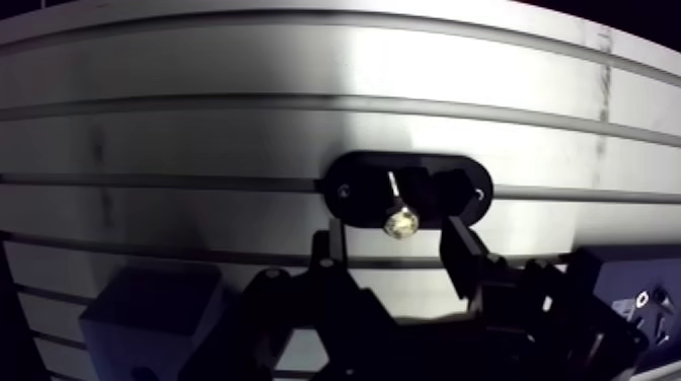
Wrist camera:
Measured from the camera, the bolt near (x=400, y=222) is 18.5 centimeters away.
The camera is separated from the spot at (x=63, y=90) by 21.3 centimeters.
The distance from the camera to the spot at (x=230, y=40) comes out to 20.8 centimeters.
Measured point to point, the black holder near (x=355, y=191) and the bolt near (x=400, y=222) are 4.5 centimeters apart.
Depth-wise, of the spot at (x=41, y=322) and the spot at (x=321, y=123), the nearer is the spot at (x=321, y=123).
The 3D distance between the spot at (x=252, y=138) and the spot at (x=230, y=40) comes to 6.0 centimeters.
